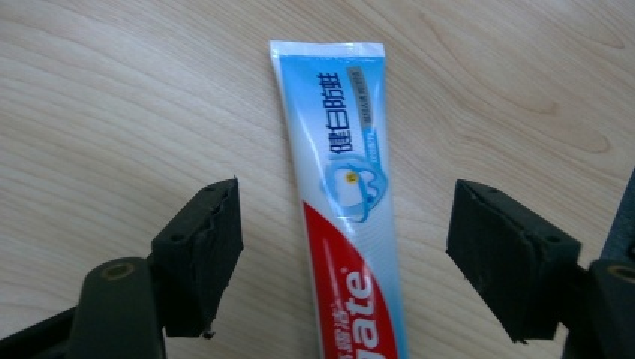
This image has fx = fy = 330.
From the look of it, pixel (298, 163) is 14.5 centimeters from the camera.
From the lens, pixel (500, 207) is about 8.1 centimeters away.
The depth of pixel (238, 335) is 15.2 centimeters.
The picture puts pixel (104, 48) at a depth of 14.9 centimeters.
